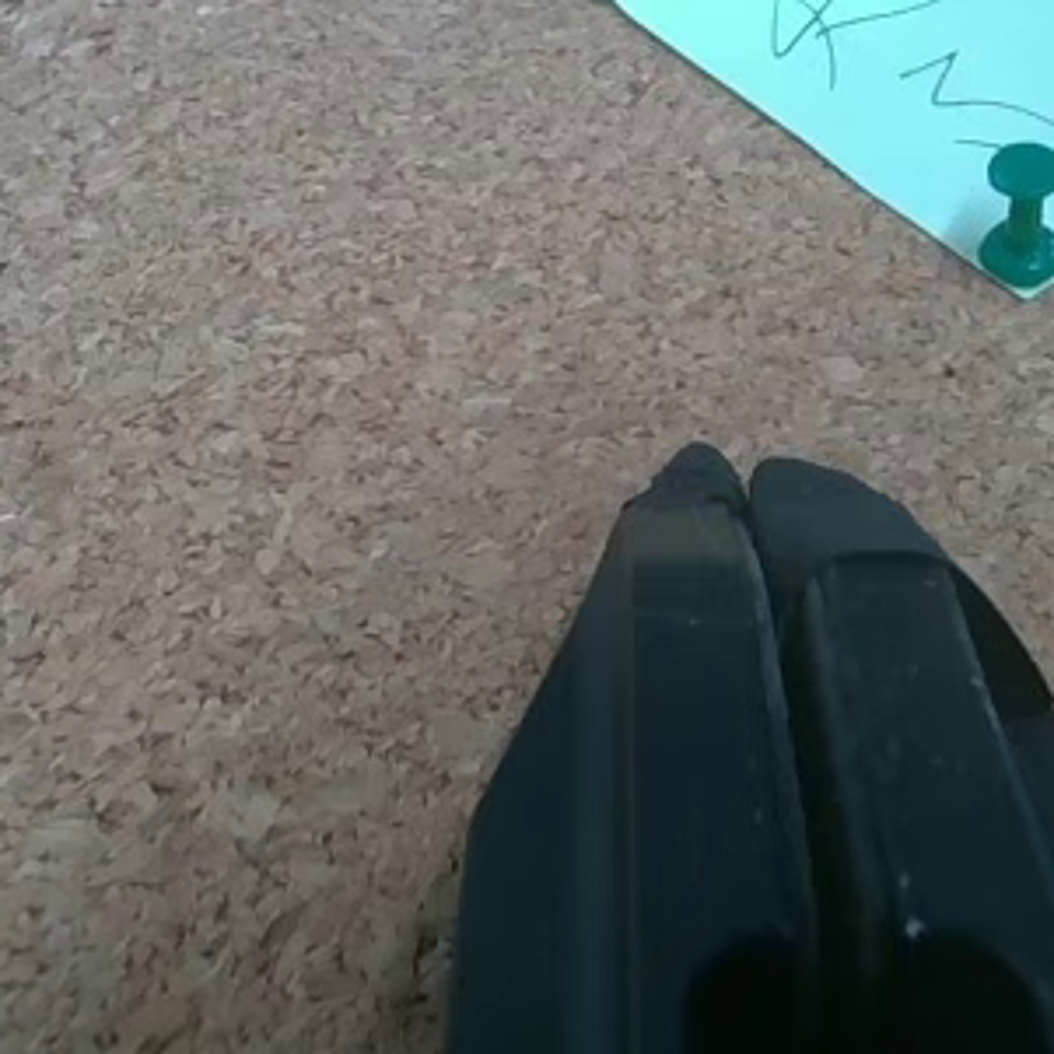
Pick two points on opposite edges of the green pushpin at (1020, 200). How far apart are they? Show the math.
True size: about 1.4 cm
Endpoints: (1020, 145), (1020, 288)
Size in pixels = 288 - 145 = 143 px
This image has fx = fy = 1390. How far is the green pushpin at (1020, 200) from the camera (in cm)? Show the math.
Depth = focal length * true size / size in pixels = 1390 * 1.4 / 143 = 13.6 cm
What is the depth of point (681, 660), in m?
0.070
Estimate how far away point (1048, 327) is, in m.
0.130
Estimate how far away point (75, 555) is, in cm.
10.3
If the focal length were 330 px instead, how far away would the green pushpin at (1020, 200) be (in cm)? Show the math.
Depth = focal length * true size / size in pixels = 330 * 1.4 / 143 = 3.2 cm
